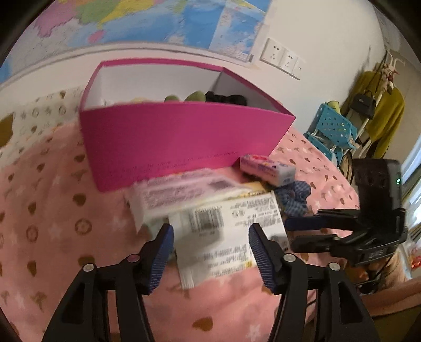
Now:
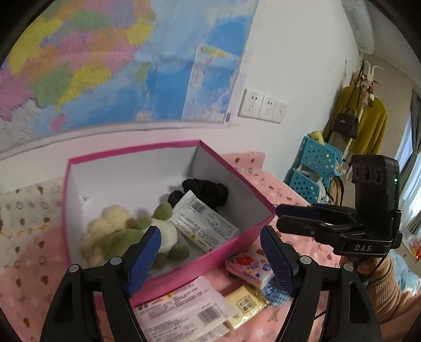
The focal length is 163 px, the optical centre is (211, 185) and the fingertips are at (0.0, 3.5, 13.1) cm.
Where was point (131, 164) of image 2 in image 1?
[158, 74]
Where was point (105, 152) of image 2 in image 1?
[136, 59]
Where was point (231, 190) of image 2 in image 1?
[249, 100]
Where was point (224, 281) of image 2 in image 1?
[238, 178]
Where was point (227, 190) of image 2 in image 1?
[246, 99]
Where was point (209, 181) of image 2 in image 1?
[228, 96]
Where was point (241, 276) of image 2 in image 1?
[256, 173]
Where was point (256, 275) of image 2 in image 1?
[273, 166]
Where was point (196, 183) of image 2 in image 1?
[216, 96]
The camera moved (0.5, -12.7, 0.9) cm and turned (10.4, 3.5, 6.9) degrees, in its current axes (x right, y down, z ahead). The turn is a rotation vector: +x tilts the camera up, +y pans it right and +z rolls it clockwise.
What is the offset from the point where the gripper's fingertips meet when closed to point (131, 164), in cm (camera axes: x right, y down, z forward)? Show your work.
Same point in image 1: (158, 74)
Lens distortion: too large to triangulate
Estimated depth ≈ 29.9 cm
Right of the camera ≈ -16.1 cm
Down from the camera ≈ -4.2 cm
Offset = (right, down, depth) - fingertips = (-16.1, -4.2, 29.9) - (0.0, 3.5, 13.1) = (-16.1, -7.7, 16.8) cm
Between the fingers? no
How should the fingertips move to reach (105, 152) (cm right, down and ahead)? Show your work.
Same point in image 1: (136, 59)
Lens distortion: too large to triangulate
Estimated depth ≈ 24.7 cm
Right of the camera ≈ -19.2 cm
Down from the camera ≈ -6.0 cm
Offset = (right, down, depth) - fingertips = (-19.2, -6.0, 24.7) - (0.0, 3.5, 13.1) = (-19.2, -9.5, 11.6) cm
Between the fingers? no
